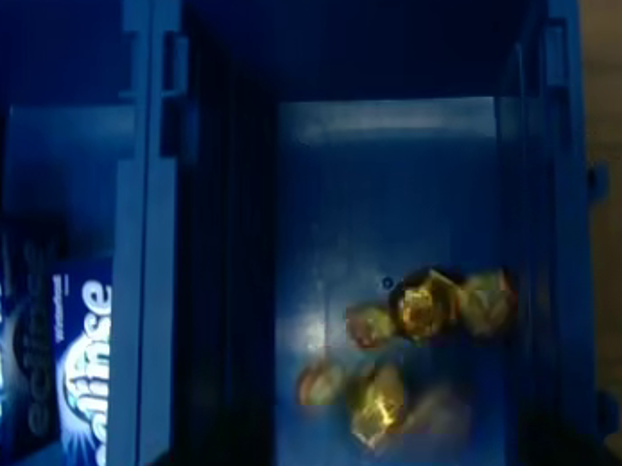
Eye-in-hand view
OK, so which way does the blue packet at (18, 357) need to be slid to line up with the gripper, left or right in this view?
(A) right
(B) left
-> (A) right
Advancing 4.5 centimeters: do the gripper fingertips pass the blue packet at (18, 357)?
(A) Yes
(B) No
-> (B) No
